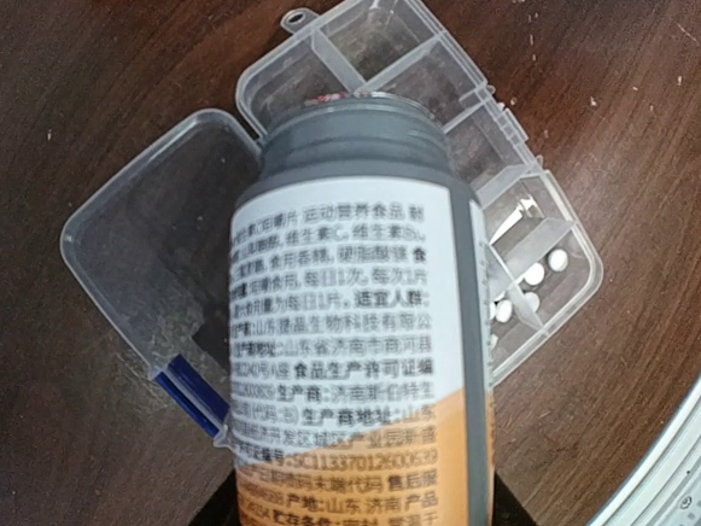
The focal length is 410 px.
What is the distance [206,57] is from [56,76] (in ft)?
0.20

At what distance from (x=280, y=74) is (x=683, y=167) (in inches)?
7.11

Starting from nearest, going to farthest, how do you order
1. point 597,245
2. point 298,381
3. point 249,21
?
1. point 298,381
2. point 249,21
3. point 597,245

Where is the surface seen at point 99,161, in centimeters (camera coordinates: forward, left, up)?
(12.2, 8.8, 3.6)

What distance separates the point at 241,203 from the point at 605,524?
0.830 feet

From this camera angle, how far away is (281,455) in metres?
0.05

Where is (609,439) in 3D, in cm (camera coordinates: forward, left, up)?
(15.9, -12.8, -8.7)

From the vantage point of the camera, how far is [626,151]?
0.455 ft

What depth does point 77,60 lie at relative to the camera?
11.5 centimetres

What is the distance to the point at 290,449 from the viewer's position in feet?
0.17

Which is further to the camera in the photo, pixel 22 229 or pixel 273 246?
pixel 22 229

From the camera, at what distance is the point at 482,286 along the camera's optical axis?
0.214ft

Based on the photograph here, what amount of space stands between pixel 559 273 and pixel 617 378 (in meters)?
0.07

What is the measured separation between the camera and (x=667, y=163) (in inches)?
5.57

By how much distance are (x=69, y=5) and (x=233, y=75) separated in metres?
0.08

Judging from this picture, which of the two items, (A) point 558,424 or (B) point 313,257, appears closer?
(B) point 313,257

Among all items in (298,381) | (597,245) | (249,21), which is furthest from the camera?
(597,245)

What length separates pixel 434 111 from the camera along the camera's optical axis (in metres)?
0.12

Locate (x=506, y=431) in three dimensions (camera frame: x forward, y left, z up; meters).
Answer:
(0.151, -0.065, -0.070)

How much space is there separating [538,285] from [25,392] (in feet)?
0.70

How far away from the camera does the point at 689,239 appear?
0.486 feet

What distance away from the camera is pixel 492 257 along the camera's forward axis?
0.13 m

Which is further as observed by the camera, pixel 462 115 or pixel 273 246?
pixel 462 115
